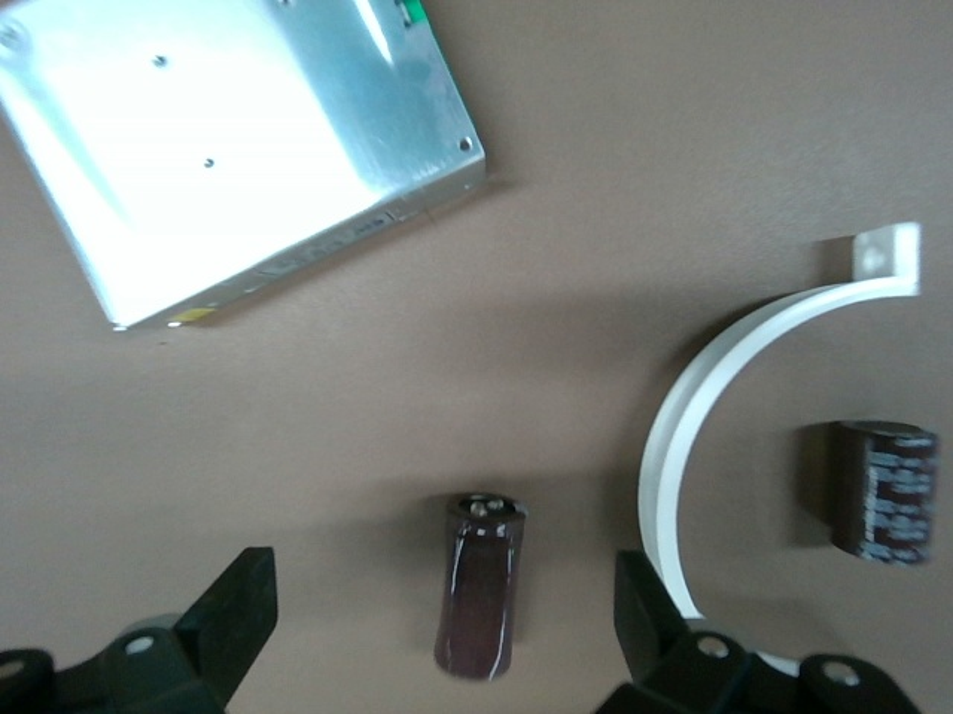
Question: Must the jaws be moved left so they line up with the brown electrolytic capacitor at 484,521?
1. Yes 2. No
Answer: 2

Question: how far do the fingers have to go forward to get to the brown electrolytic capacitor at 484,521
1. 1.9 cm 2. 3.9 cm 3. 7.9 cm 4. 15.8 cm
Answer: 2

